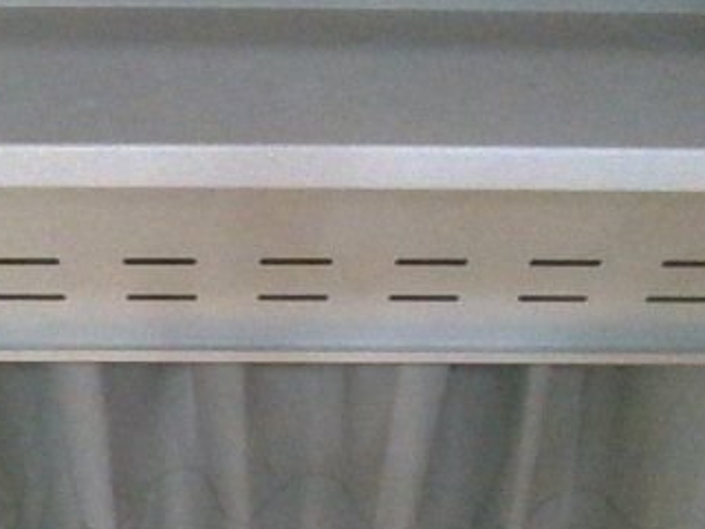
distance camera to the spot at pixel (258, 261) (centimeters)	54.3
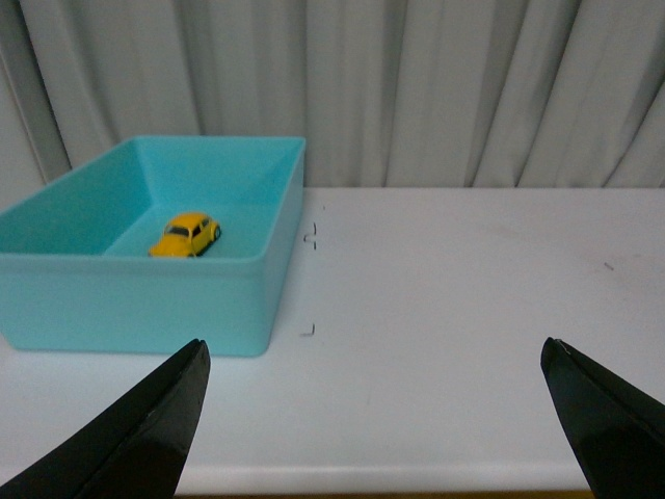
distance camera to the spot at pixel (466, 68) (centimeters)	54.1
